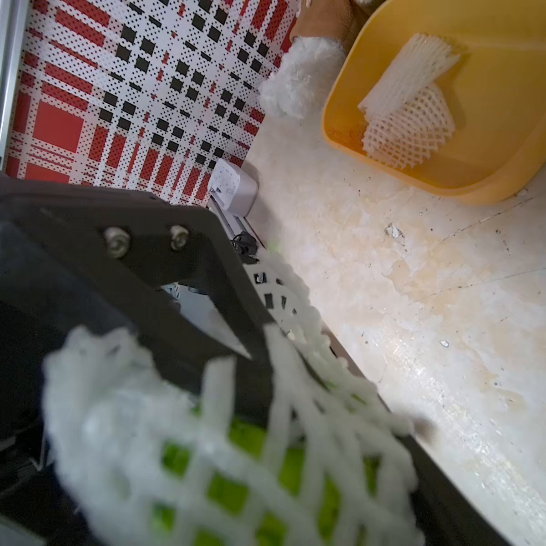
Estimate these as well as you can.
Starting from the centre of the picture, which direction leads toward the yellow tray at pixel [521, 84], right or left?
right

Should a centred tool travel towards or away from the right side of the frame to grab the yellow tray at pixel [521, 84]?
towards

